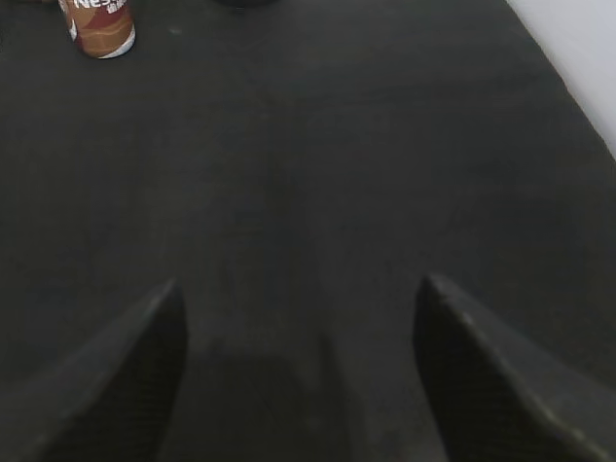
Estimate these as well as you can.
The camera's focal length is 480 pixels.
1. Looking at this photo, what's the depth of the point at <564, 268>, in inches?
12.1 inches
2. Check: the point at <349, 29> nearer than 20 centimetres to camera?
No
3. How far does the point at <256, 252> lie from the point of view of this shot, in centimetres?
30.6 centimetres
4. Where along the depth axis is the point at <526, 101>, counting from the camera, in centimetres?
39.7 centimetres
